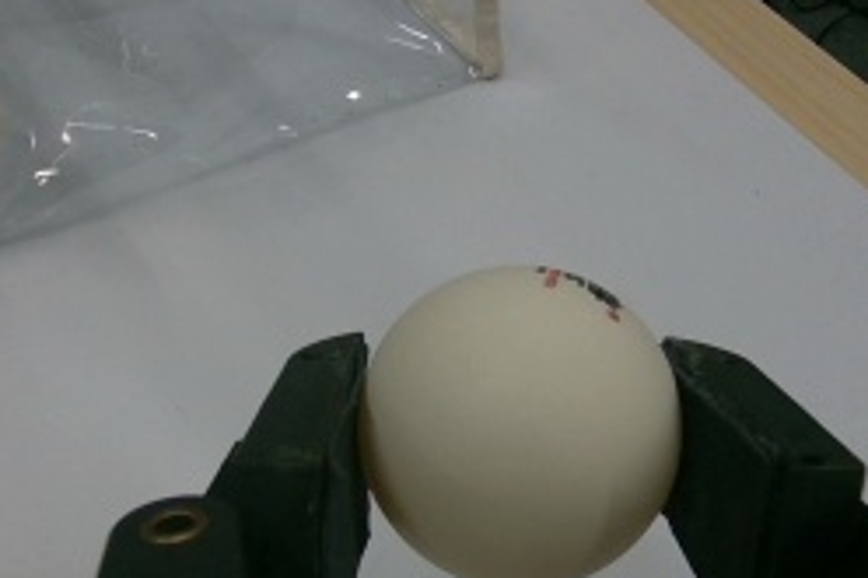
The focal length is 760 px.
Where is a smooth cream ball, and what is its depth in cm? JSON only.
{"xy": [519, 432], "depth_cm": 7.7}
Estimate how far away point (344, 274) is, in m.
0.273
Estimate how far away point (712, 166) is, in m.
0.329
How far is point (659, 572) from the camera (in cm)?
23.0
